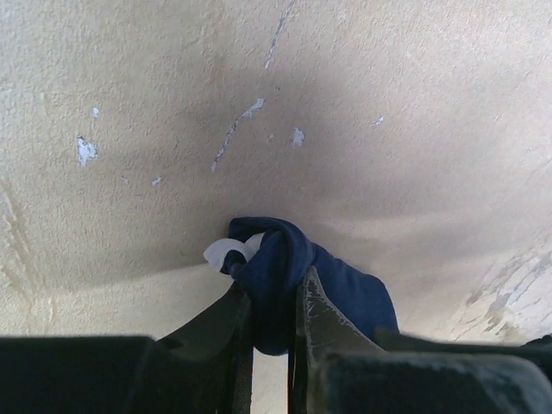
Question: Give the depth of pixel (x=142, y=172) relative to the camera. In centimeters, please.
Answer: Roughly 12.5 centimeters

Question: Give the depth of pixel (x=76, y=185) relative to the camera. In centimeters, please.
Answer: Roughly 11.9 centimeters

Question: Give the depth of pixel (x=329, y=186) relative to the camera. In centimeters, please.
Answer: Roughly 15.9 centimeters

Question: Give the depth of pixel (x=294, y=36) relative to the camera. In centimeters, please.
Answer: Roughly 12.1 centimeters

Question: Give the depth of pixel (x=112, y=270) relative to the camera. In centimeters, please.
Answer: Roughly 13.9 centimeters

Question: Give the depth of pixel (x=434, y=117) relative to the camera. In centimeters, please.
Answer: Roughly 16.3 centimeters

